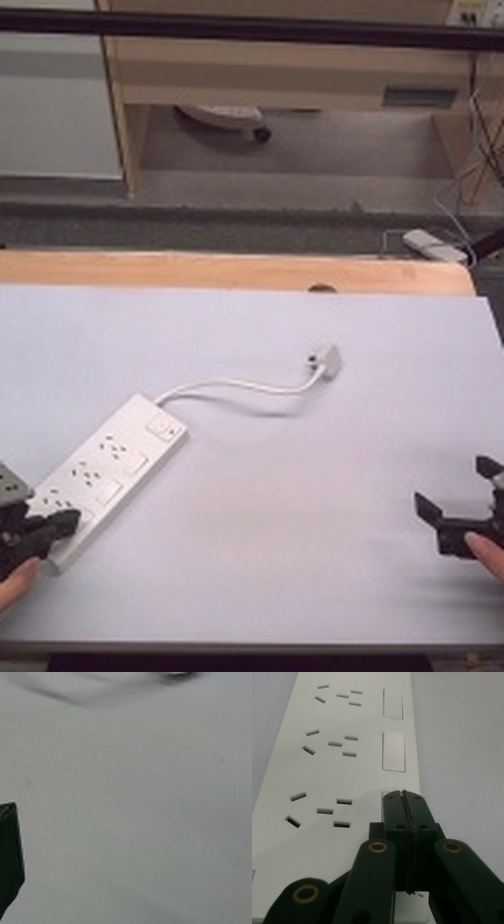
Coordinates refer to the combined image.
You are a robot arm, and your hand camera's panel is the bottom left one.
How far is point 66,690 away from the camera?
290 mm

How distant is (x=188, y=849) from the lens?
0.17m

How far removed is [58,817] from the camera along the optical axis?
0.20m

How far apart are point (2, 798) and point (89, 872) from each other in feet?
0.25

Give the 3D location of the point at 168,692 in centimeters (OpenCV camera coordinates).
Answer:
(3.4, -8.2, 27.7)

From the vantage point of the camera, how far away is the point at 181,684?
0.28m

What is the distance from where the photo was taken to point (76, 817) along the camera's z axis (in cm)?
19.4

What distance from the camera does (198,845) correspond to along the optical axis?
0.569ft

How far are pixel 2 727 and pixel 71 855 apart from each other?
0.13 metres

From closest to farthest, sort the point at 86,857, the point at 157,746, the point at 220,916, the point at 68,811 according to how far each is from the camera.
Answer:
the point at 220,916 → the point at 86,857 → the point at 68,811 → the point at 157,746

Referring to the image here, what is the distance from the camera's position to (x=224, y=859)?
167 mm

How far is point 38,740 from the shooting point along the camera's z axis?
0.25 m

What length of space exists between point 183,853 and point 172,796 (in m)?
0.04

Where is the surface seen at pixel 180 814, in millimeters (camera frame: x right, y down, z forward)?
(29, 9, 188)

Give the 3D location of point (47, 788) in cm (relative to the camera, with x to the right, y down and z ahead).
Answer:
(-4.5, -0.6, 21.2)

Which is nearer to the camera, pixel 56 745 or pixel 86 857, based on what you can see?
pixel 86 857

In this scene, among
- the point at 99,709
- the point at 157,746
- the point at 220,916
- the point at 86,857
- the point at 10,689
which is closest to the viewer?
the point at 220,916

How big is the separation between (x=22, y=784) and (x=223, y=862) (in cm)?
12.4

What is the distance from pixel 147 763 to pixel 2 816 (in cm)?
14.4

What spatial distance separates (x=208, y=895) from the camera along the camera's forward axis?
0.15m

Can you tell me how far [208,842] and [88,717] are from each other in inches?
5.36

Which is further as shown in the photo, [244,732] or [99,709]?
[99,709]

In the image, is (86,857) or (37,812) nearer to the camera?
(86,857)
